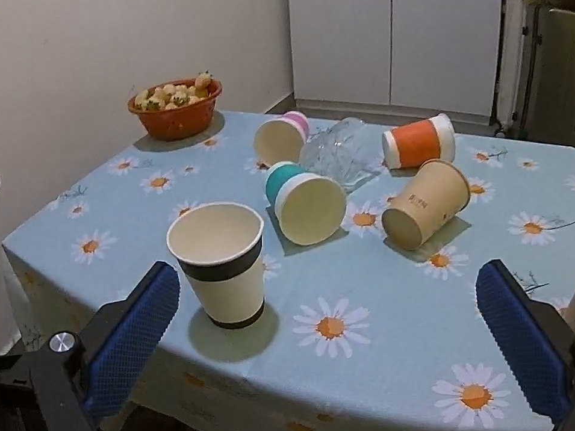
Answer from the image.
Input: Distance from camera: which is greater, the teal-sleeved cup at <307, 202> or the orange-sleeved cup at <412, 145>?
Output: the orange-sleeved cup
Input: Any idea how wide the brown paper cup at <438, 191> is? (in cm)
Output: ~5.7 centimetres
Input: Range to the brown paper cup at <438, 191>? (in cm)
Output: ~36.7 centimetres
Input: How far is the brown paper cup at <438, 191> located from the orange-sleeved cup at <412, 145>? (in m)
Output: ~0.133 metres
